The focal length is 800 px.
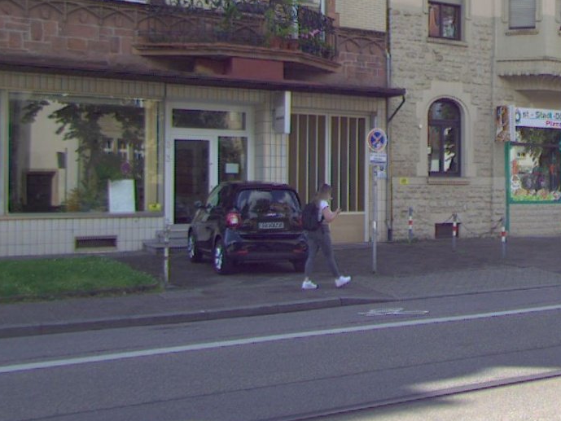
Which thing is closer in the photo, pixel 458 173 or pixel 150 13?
pixel 150 13

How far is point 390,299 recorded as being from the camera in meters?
11.6

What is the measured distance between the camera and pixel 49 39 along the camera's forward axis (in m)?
17.0

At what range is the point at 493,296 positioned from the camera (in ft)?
37.7

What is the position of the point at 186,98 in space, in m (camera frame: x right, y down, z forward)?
(-2.04, -2.44, 18.72)

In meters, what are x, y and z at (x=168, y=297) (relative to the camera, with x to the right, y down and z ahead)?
(-1.44, 1.12, 11.44)

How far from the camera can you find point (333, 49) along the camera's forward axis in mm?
19401

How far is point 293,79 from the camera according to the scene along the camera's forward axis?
18.1 metres

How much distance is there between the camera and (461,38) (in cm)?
2082

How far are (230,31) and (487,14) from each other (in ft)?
24.0

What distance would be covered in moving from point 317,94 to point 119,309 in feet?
31.8

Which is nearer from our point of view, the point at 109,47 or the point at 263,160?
the point at 109,47

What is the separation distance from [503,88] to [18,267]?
13768mm

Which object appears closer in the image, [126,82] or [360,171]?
[126,82]

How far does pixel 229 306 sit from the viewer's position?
36.6 ft

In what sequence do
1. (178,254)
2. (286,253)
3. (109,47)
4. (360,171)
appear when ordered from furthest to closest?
(360,171)
(109,47)
(178,254)
(286,253)

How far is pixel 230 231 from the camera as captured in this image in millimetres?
14038

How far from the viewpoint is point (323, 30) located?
1932 centimetres

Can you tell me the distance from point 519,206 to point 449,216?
5225 millimetres

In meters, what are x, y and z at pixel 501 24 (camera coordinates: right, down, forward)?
(5.99, -4.87, 21.05)

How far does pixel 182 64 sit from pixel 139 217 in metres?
3.29

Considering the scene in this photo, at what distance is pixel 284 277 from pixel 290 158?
6.90m

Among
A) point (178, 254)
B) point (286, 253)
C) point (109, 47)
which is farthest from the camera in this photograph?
point (109, 47)
